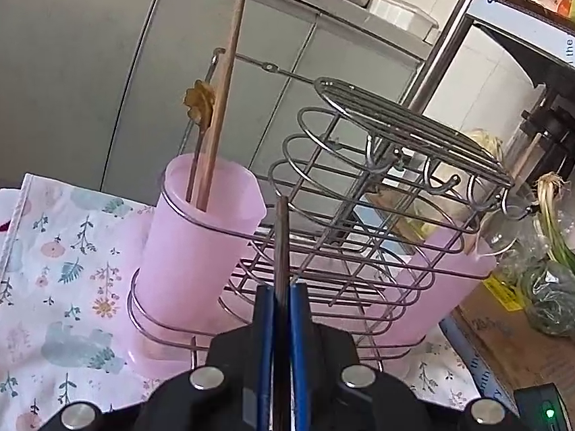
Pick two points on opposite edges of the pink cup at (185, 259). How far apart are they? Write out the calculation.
Physical size ≈ 5.6 cm
Opposite edges: (144, 249), (232, 271)
Apparent size = sqrt((232 - 144)^2 + (271 - 249)^2) = 91 px
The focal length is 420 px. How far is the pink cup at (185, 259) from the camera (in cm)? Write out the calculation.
Depth = focal length * physical size / apparent size = 420 * 5.6 / 91 = 25.8 cm
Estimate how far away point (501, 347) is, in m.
0.46
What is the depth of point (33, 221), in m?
0.34
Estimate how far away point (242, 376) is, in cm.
8.3
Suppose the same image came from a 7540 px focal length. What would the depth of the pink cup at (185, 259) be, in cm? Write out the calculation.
Depth = focal length * physical size / apparent size = 7540 * 5.6 / 91 = 464.0 cm
